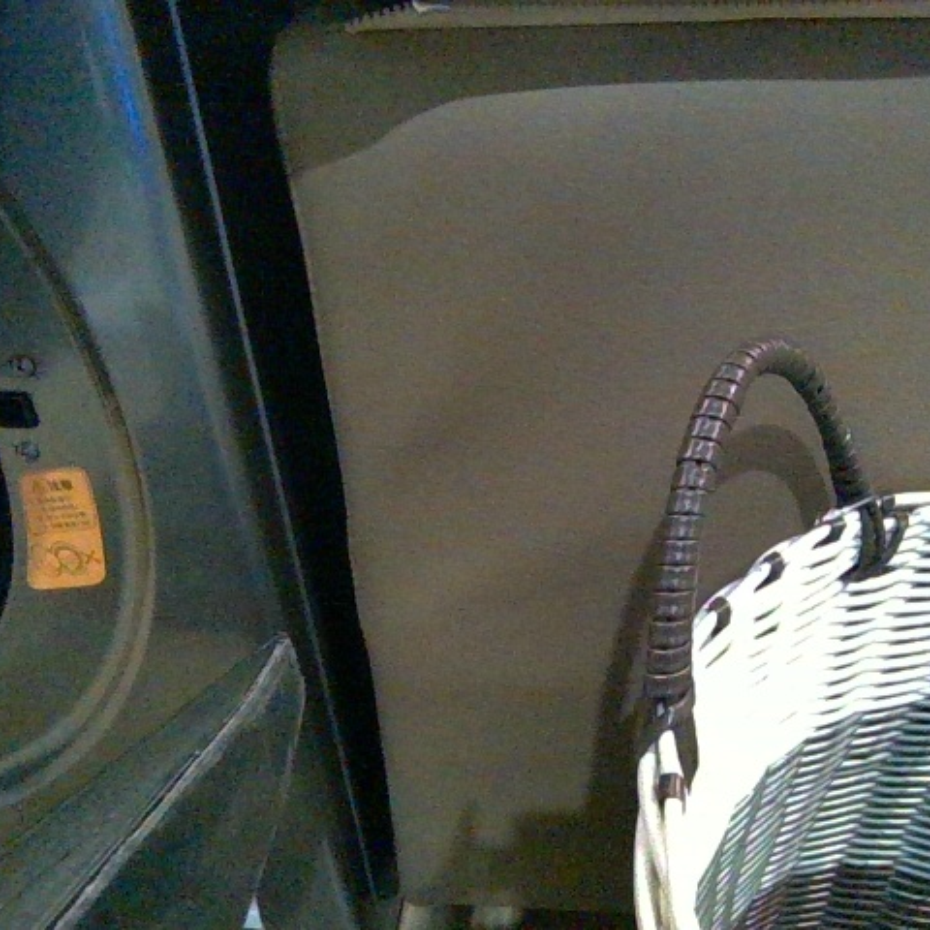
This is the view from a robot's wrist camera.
Check: the woven basket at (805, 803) lies to the left of the end effector?
=> no
Is the dark handle to your left, gripper-wise?
=> no
How much more must the gripper move forward for its fingers to be level with the dark handle? Tell me briefly.
=> 14.3 cm in the pointing direction.
What forward advance puts the fingertips level with the woven basket? Tell me briefly.
=> Around 16.1 cm forward.
